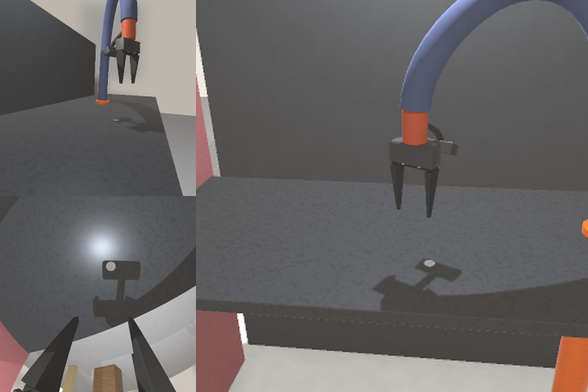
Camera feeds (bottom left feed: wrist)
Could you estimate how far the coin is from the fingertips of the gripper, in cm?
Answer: The fingertips are 14.5 cm from the coin.
